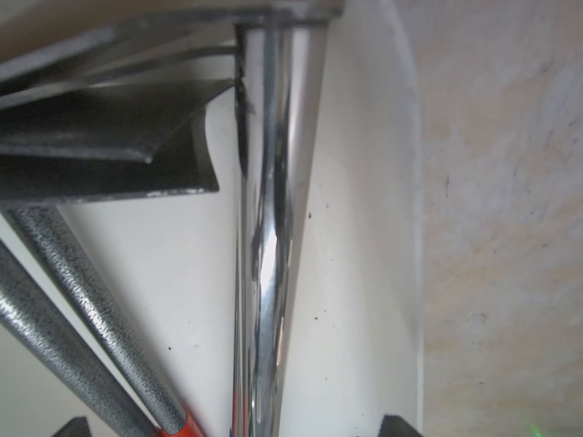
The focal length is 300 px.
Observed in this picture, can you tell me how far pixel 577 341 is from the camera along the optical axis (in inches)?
8.62

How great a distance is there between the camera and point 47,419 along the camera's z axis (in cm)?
17.3

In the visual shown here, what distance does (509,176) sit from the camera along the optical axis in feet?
0.547

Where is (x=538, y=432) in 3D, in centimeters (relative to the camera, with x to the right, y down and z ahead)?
(19.8, 16.4, 26.7)

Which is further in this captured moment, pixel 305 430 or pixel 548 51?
pixel 305 430

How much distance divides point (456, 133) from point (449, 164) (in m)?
0.014

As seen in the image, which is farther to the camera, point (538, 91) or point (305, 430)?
point (305, 430)

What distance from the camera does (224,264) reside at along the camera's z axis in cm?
17.7

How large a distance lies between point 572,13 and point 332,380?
0.727ft

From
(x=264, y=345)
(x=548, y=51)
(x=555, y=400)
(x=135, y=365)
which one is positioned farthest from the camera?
(x=555, y=400)

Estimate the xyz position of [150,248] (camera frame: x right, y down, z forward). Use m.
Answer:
(-0.085, 0.017, 0.167)

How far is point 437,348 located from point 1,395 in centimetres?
29.1

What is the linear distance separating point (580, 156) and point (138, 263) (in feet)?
0.751

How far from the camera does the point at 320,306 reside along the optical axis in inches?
7.79

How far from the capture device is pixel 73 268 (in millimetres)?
135

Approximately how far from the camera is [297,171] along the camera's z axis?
3.46 inches

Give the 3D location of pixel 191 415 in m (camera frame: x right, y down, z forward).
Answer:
(-0.091, 0.168, 0.245)

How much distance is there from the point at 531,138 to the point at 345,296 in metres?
0.113

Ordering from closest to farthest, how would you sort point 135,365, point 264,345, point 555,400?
1. point 264,345
2. point 135,365
3. point 555,400

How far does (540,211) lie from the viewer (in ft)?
0.576

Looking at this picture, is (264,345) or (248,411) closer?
(264,345)

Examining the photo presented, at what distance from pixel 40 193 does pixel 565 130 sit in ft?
0.685

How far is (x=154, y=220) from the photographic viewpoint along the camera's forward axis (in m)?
0.160
